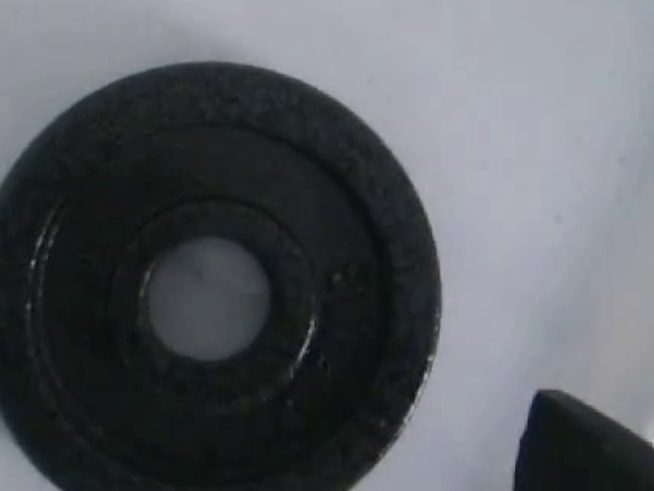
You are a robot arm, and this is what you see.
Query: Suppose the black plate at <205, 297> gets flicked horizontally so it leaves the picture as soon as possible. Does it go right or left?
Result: left
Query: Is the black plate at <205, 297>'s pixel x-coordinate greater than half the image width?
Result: no
